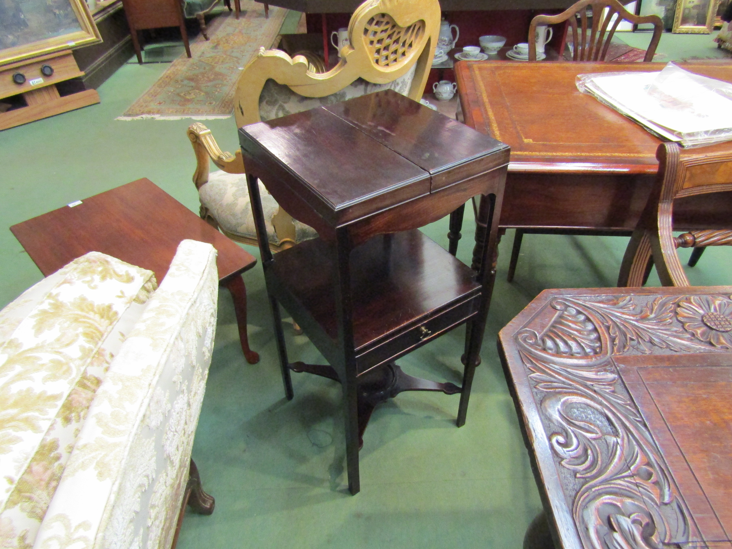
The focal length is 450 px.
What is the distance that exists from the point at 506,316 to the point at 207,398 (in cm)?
110

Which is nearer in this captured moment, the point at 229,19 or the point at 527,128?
the point at 527,128

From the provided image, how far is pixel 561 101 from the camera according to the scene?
1.34 m

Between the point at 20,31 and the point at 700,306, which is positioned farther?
the point at 20,31

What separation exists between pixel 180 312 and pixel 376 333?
1.26 ft

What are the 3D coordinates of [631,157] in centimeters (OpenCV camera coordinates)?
(63, -28, 108)

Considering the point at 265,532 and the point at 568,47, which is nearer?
the point at 265,532

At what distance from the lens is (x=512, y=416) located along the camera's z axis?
4.58 ft

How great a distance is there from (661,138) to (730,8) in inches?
163

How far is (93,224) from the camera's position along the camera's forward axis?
142 cm

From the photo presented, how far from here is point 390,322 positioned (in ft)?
3.13

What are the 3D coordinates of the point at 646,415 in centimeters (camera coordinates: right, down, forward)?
(35, 18, 57)

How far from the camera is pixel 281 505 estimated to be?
1.20 m

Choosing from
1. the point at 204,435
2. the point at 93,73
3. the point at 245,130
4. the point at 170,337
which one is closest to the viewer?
the point at 170,337

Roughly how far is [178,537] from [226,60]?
12.3 ft

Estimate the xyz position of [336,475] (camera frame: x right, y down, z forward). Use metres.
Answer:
(-0.08, 0.56, 1.26)

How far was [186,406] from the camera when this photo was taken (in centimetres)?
79

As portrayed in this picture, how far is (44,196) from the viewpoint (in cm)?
237

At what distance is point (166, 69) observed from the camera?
12.3ft

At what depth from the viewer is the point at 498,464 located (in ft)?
4.17

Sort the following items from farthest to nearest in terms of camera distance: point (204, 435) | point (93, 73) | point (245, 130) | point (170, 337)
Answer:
point (93, 73) > point (204, 435) > point (245, 130) > point (170, 337)

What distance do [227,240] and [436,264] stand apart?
688mm

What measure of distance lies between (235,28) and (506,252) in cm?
399
